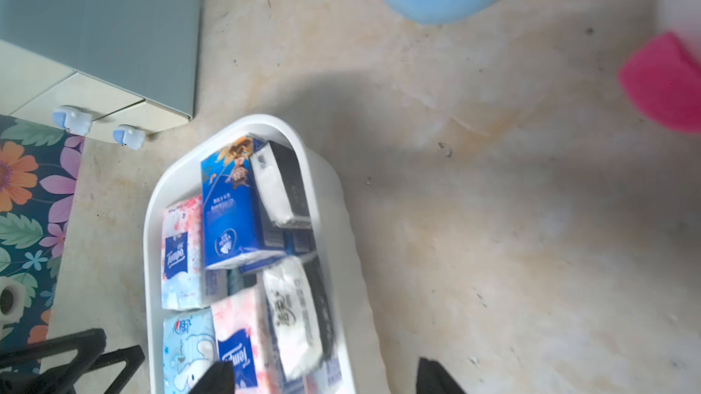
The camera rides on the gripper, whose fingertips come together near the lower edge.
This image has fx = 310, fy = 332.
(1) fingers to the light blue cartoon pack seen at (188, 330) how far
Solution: 14.0 centimetres
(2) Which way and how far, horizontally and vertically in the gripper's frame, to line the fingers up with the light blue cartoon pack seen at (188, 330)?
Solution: 8.2 centimetres to the left / 7.4 centimetres down
